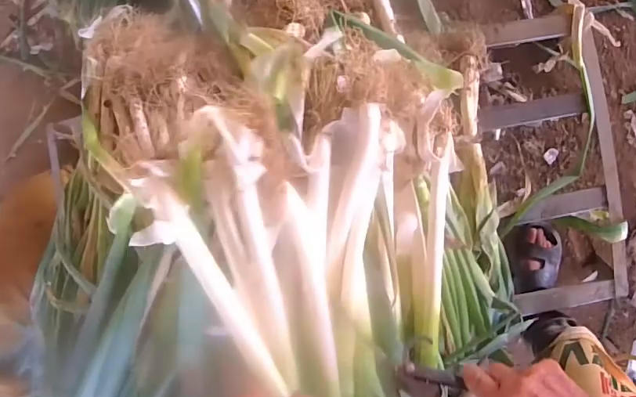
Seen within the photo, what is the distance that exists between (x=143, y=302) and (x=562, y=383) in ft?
1.634

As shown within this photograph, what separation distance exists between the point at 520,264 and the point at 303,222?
0.713 m

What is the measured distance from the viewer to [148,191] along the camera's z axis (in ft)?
1.593

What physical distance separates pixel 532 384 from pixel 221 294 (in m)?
0.311

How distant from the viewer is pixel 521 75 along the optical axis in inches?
40.11

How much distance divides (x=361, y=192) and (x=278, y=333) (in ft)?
0.598

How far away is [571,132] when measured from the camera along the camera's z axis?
101.5 cm

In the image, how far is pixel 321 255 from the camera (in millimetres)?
533

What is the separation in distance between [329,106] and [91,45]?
44.2 centimetres

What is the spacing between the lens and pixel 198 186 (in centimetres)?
49.9

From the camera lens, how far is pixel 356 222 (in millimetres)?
551

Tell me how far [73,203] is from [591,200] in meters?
0.886

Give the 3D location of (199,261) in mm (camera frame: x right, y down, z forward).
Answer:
(-120, 64, 478)

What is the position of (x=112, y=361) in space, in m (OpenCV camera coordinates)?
(-0.296, 0.241, 0.629)

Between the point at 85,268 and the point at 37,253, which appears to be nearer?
the point at 85,268

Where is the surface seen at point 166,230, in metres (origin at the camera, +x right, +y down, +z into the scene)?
(-0.156, 0.035, 0.483)

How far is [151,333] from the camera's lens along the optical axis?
23.50 inches

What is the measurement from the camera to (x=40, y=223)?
1043mm

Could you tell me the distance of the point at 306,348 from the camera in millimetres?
511
